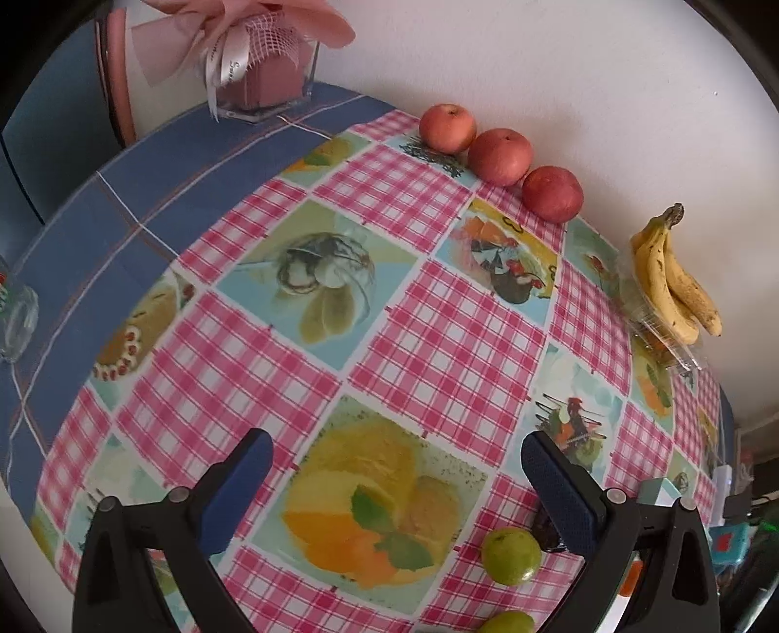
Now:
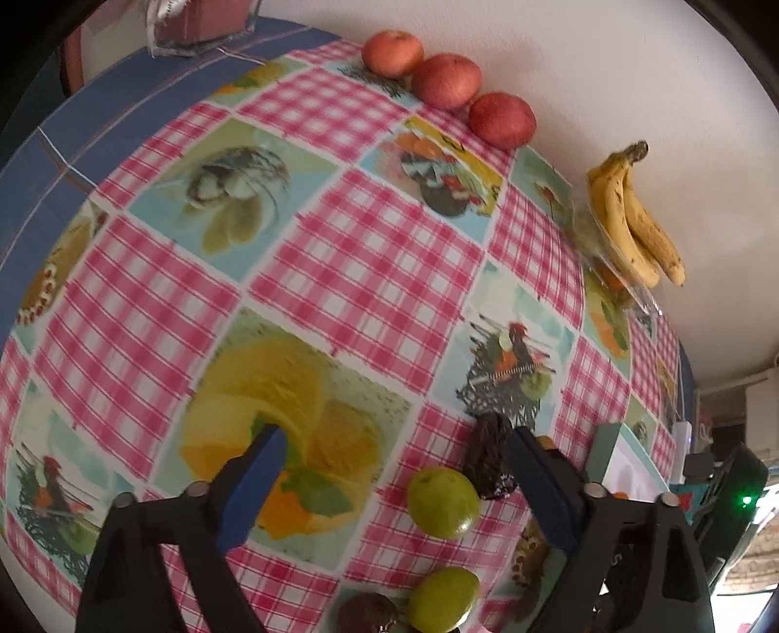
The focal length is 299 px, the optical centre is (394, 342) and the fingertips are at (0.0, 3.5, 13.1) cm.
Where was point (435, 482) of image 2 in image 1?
[507, 540]
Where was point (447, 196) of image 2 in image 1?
[513, 283]
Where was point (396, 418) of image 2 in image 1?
[474, 488]
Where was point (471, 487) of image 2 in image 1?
[535, 543]
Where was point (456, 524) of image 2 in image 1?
[522, 574]
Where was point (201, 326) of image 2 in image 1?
[305, 409]
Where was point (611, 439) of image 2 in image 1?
[654, 492]
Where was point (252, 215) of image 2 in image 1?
[344, 306]
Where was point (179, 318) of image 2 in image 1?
[282, 400]
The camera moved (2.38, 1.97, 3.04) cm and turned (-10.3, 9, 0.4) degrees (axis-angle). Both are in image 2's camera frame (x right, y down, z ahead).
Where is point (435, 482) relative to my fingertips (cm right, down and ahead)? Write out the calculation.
In image 1: (507, 540)
Lens distortion: too large to triangulate
Estimated depth ≈ 14.3 cm
Right of the camera ≈ 2.1 cm
Down from the camera ≈ 7.3 cm
From the fingertips = (right, down, depth) - fingertips = (2.1, 7.3, 14.3) - (0.0, 3.5, 13.1) = (2.1, 3.8, 1.2) cm
Is that point where the fingertips would close? no
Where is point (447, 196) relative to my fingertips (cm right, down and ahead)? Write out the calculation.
In image 1: (513, 283)
Lens distortion: too large to triangulate
Estimated depth ≈ 22.3 cm
Right of the camera ≈ 4.3 cm
Down from the camera ≈ -12.0 cm
From the fingertips = (right, down, depth) - fingertips = (4.3, -12.0, 22.3) - (0.0, 3.5, 13.1) = (4.3, -15.5, 9.2) cm
Is that point where the fingertips would close? no
